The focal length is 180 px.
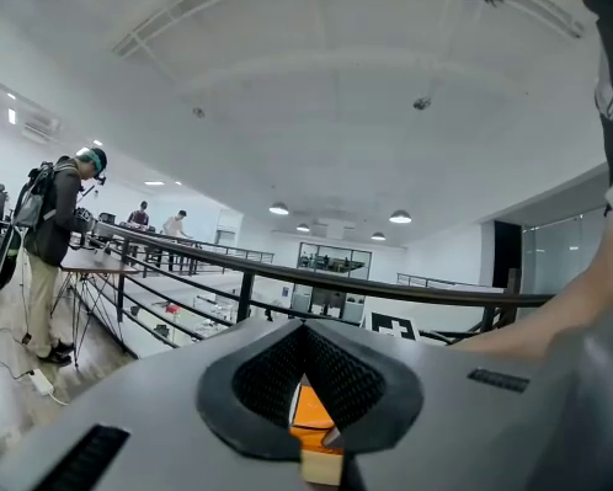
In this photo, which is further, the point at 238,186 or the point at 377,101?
the point at 238,186

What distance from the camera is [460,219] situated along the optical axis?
338.0 cm

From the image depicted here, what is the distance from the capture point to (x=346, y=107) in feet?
8.70

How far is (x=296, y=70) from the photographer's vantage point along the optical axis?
2.05m

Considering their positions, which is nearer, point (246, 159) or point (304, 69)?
point (304, 69)

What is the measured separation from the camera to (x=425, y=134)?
279.3 centimetres

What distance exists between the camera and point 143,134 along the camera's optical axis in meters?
2.18

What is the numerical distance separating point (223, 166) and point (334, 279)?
4390 millimetres

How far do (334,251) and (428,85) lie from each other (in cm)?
614.9

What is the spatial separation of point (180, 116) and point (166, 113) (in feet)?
0.94

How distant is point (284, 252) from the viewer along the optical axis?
24.585 feet

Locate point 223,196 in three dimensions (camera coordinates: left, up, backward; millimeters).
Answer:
(2184, 1274, -4519)

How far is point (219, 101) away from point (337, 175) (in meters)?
3.42

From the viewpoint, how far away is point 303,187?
19.535 feet

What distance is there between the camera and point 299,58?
1.83 meters

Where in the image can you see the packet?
(310, 407)

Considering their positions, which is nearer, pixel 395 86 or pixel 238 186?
pixel 395 86

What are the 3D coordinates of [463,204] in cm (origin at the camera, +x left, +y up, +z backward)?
(-335.5, 81.0, -322.7)
